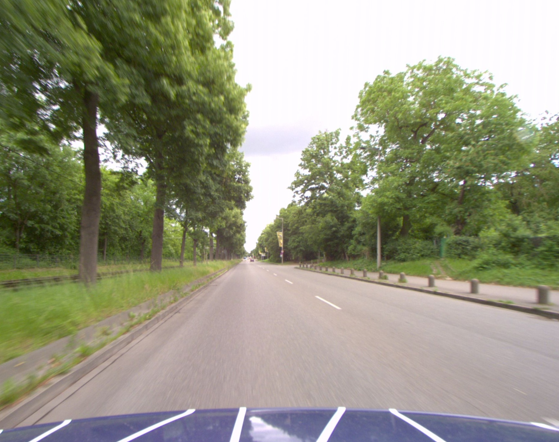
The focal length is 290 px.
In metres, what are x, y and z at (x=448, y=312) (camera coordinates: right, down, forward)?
(5.03, 2.82, 9.27)

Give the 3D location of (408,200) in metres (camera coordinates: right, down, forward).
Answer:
(10.32, -1.48, 26.08)

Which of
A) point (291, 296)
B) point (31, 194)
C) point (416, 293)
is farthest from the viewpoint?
point (31, 194)

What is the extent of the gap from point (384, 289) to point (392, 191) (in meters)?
11.6

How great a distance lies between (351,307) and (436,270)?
1285cm

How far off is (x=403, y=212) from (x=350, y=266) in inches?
445

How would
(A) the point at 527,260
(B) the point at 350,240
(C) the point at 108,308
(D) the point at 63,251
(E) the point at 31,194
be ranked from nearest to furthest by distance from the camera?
(C) the point at 108,308, (A) the point at 527,260, (E) the point at 31,194, (D) the point at 63,251, (B) the point at 350,240

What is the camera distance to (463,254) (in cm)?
1981

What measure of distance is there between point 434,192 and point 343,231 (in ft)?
44.0

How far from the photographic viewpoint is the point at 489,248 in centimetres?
1782

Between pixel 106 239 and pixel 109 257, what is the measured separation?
9.05 feet

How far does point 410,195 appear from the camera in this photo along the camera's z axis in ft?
95.5

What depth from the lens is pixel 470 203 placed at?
23.1 m

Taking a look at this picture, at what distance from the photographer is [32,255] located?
24.5 metres

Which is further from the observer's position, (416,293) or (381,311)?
(416,293)

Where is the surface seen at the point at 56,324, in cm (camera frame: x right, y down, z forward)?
(-382, 175, 437)

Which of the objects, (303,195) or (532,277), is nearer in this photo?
(532,277)

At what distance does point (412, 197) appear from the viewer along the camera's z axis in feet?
97.7

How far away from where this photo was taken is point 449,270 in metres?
19.0

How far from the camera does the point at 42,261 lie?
80.2ft

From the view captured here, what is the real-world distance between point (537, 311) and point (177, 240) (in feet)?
249

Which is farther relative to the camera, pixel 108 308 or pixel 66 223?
pixel 66 223

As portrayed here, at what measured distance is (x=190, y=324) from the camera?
7.08 meters
